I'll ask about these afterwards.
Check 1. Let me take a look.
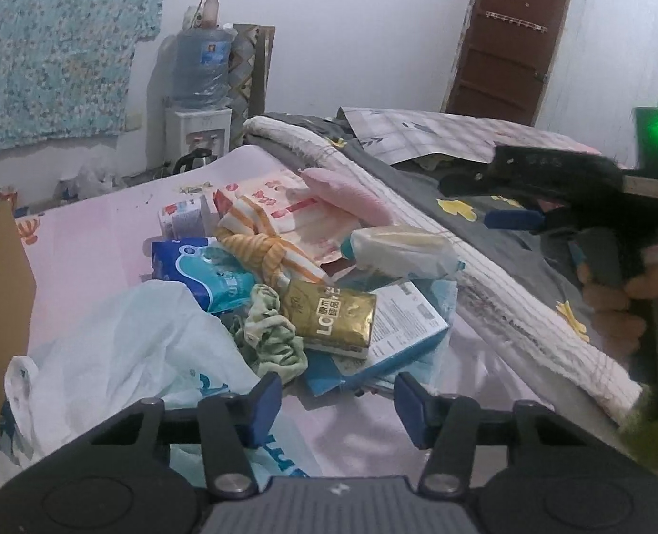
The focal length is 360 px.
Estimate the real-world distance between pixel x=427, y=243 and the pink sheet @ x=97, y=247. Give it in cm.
40 centimetres.
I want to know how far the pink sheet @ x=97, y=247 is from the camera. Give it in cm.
39 centimetres.
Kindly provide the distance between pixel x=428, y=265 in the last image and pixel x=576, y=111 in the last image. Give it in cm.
239 centimetres.
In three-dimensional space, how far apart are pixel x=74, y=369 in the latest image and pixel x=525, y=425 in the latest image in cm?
18 centimetres.
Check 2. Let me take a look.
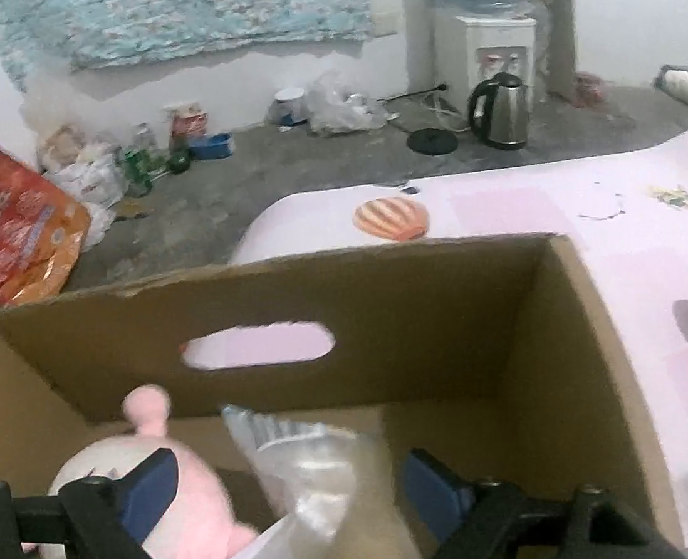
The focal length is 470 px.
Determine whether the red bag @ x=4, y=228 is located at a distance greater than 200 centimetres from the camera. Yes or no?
No.
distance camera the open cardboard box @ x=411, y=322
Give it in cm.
22 centimetres.
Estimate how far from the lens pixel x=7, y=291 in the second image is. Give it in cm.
99 centimetres.
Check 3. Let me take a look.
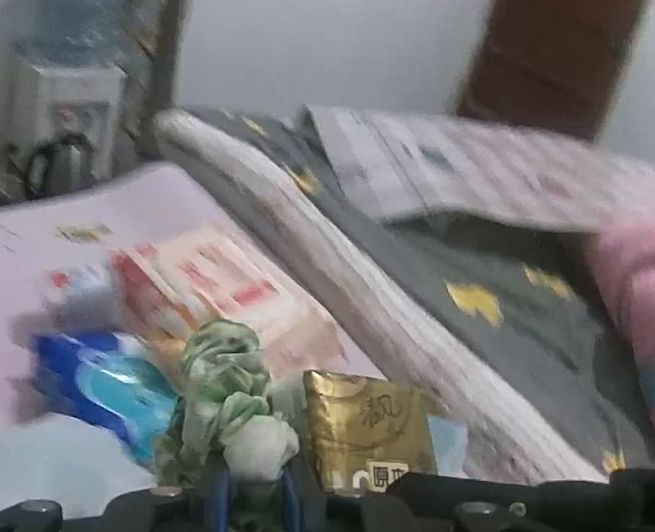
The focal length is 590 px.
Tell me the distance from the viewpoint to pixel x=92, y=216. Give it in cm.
60 centimetres.
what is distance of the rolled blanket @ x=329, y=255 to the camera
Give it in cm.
56 centimetres.
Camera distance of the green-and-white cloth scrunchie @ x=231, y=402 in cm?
14 centimetres.
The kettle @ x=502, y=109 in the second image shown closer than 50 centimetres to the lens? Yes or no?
No.
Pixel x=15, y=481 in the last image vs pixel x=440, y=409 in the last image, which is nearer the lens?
Pixel x=15, y=481 in the last image.
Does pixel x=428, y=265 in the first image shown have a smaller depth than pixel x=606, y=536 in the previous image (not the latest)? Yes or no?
No.
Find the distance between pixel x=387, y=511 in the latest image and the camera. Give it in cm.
9 centimetres.
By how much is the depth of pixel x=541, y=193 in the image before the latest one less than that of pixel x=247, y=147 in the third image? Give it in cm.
30 centimetres.
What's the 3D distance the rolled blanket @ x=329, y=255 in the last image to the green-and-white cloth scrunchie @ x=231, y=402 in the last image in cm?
42 centimetres.
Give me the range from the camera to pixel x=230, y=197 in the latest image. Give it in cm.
66 centimetres.
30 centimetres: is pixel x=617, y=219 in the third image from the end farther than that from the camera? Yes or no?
No.
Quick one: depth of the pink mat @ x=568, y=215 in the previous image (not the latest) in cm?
38 centimetres.
